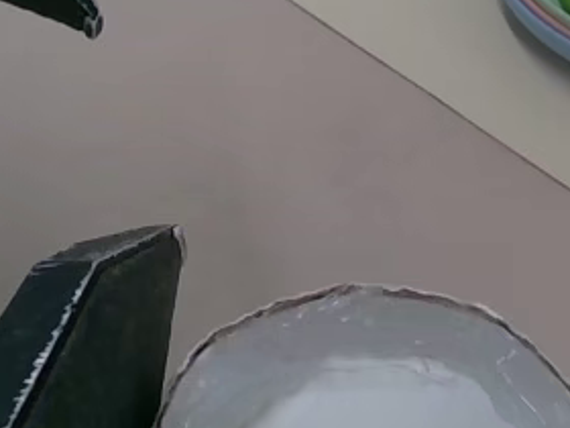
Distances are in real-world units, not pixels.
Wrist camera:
The estimated distance from pixel (560, 206) to pixel (430, 202) is 0.055 m.
Between pixel (125, 400) and pixel (430, 202), the object deeper in the scene is pixel (430, 202).
Measured from the camera, pixel (133, 143) is 0.359 m away.
Of pixel (129, 412) and pixel (534, 135), the one with the larger depth is pixel (534, 135).
Of pixel (560, 206) and pixel (434, 365), the camera is farther from pixel (560, 206).
From pixel (133, 143) to pixel (125, 400) it is 0.287 m.
The vector from pixel (534, 135) to pixel (129, 412) has a length of 0.305 m.
